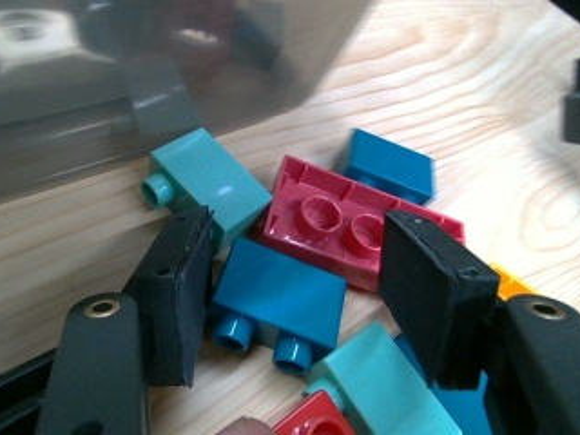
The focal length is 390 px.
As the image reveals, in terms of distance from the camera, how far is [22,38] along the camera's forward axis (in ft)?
0.222

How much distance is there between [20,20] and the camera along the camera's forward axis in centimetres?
6.5

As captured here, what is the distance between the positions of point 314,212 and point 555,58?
27.0 centimetres

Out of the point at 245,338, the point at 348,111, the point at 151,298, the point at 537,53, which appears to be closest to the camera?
the point at 151,298

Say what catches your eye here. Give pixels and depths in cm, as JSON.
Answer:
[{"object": "teal brick", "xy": [209, 182], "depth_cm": 9.8}, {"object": "red brick", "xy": [332, 232], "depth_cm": 10.2}, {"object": "dark blue brick", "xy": [280, 294], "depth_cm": 9.0}]

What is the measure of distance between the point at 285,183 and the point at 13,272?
74 mm

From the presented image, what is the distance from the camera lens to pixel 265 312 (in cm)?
8.6

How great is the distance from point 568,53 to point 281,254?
0.310 metres

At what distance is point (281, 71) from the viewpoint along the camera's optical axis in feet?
0.425

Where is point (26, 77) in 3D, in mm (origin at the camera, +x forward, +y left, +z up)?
(74, 53, 28)

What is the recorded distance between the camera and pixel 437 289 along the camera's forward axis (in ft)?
0.231

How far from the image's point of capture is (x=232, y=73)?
114 mm

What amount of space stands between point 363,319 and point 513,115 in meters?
0.168

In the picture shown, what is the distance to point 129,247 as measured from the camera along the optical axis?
0.345 feet

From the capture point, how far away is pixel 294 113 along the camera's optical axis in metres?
0.159

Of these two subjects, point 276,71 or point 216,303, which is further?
point 276,71

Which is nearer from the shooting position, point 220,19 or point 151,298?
point 151,298

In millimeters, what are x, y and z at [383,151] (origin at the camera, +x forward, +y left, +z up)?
(147, -34, 24)
